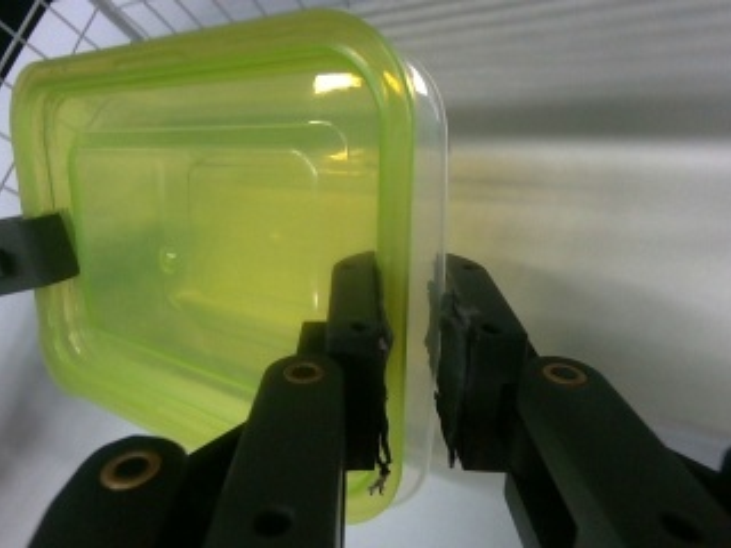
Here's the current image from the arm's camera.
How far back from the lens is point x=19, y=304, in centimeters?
about 29.1 centimeters
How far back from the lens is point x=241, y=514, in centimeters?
about 4.8 centimeters
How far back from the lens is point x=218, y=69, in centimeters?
about 12.3 centimeters
